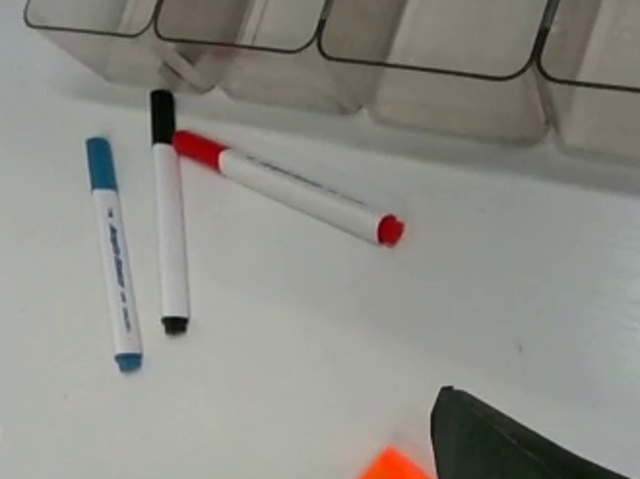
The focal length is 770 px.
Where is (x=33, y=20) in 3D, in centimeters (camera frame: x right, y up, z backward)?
(-13.4, 10.3, -35.6)

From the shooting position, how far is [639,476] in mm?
264

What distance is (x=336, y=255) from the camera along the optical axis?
0.328m

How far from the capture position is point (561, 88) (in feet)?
0.838

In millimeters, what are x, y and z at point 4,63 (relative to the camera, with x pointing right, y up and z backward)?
(-183, 103, -439)

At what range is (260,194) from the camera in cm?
35.0

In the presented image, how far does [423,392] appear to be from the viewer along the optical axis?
0.298 metres

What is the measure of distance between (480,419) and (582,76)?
21.8 cm

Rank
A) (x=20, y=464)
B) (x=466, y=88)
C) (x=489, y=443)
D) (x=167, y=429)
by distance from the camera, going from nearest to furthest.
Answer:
(x=489, y=443), (x=466, y=88), (x=167, y=429), (x=20, y=464)

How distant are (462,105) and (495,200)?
0.041 m

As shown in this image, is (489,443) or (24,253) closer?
(489,443)

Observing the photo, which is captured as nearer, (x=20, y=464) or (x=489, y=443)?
(x=489, y=443)

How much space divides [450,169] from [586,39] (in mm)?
69

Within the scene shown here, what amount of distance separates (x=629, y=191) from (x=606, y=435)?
8.8 centimetres

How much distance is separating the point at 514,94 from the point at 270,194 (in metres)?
0.118

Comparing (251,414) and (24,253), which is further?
(24,253)

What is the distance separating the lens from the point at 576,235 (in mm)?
294

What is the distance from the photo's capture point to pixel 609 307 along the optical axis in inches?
11.12

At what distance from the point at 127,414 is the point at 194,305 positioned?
6.1 centimetres

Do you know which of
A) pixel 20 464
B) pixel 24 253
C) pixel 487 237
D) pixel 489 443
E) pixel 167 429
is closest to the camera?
pixel 489 443

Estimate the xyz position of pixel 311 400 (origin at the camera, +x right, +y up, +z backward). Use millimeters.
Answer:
(-4, -67, -314)

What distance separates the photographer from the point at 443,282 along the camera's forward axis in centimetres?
30.8

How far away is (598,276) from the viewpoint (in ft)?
0.941
